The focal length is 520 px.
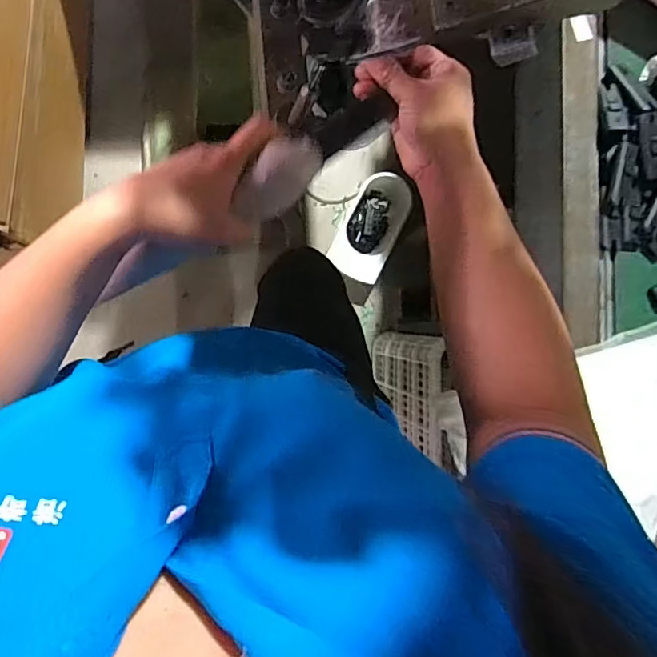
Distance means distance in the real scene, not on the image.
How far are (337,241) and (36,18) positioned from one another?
0.914 meters

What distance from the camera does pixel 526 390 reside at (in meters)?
0.403

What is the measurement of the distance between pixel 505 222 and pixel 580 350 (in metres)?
0.340

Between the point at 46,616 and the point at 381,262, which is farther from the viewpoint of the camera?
the point at 381,262

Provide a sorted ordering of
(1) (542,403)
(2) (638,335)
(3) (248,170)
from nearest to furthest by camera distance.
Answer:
(3) (248,170)
(1) (542,403)
(2) (638,335)

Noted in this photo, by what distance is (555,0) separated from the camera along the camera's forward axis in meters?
0.259

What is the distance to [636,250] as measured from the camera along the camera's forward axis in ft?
2.353

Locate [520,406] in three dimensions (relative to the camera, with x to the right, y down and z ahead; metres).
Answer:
(0.131, 0.049, 0.404)

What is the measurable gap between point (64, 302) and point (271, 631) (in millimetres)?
240

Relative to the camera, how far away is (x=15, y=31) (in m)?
0.673

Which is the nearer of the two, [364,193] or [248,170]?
[248,170]

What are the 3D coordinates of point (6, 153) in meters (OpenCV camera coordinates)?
(-0.482, -0.262, 0.683)

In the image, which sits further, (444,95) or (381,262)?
(381,262)

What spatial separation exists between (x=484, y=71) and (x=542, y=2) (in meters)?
0.607

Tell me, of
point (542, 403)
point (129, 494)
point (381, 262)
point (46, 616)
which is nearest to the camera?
point (46, 616)

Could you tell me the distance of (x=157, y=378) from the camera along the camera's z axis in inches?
12.18

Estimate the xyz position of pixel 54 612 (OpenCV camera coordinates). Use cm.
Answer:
(-9.7, 9.8, 18.5)

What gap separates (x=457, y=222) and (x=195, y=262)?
1.049 m

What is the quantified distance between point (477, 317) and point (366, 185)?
1.136 metres

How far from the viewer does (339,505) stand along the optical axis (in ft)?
0.799

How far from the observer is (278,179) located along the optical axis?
36.9 centimetres

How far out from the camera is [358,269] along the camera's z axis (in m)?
1.446

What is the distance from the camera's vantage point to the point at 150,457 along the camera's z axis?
0.252 m
